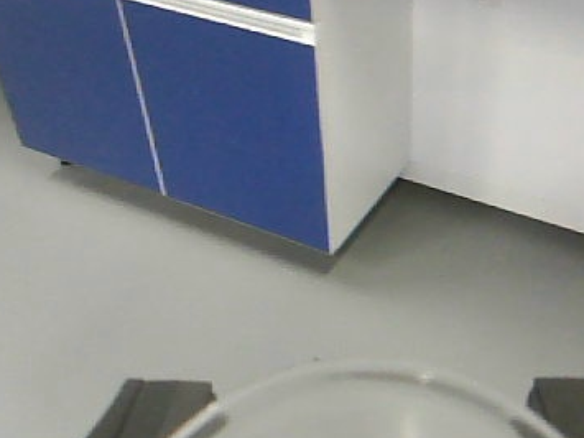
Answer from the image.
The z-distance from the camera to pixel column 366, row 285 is 61.2 inches.
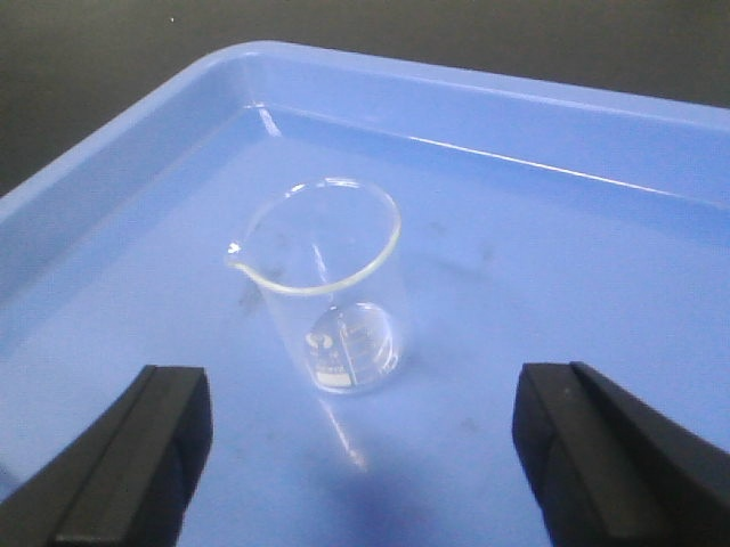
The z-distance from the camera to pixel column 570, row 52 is 13.3 inches.
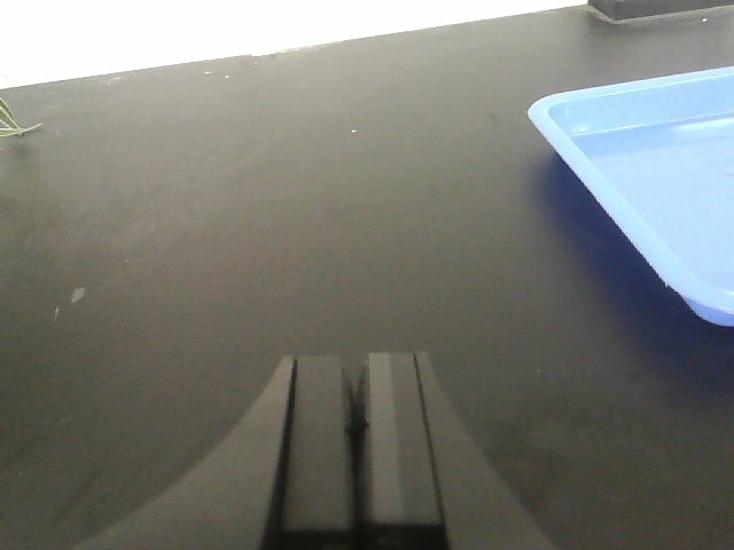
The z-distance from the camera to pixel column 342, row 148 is 19.7 inches.
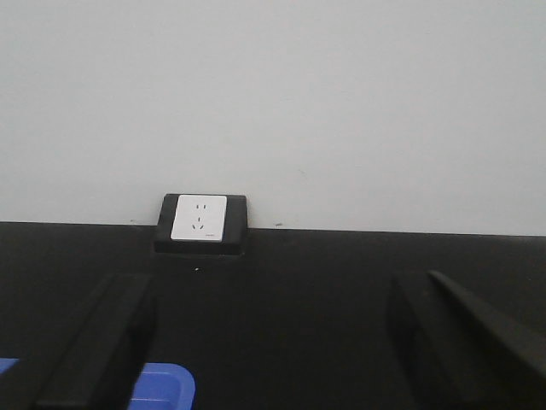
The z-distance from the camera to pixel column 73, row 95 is 28.0 inches.
